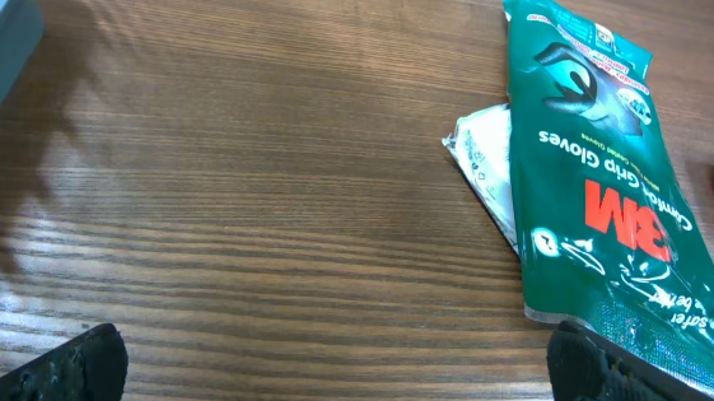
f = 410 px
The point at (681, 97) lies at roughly 0.370 meters from the camera.
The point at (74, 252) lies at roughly 0.182 meters from the camera.
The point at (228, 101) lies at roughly 0.245 meters from the camera.
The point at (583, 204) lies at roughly 0.224 meters from the camera.
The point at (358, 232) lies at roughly 0.225 meters from the camera.
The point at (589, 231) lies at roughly 0.218 meters from the camera.
